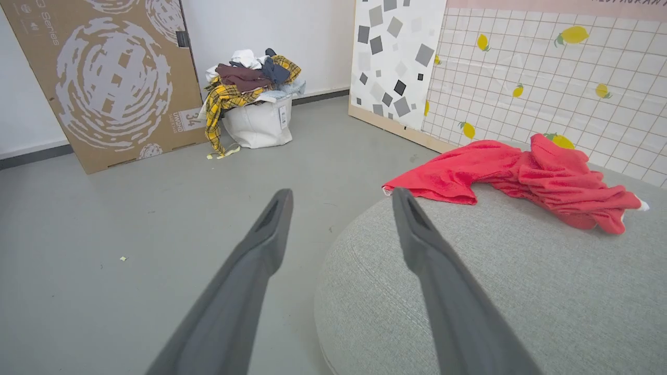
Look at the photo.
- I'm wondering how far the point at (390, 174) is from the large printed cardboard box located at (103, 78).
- 123.3cm
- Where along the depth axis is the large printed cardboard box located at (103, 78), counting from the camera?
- 98.6cm
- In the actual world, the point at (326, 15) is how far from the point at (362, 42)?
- 48.2cm
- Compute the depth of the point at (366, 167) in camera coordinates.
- 119.4cm
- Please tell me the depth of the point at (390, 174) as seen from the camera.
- 114.4cm
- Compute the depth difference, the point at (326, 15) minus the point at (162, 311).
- 104.7cm
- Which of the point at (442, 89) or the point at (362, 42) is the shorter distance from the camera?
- The point at (442, 89)
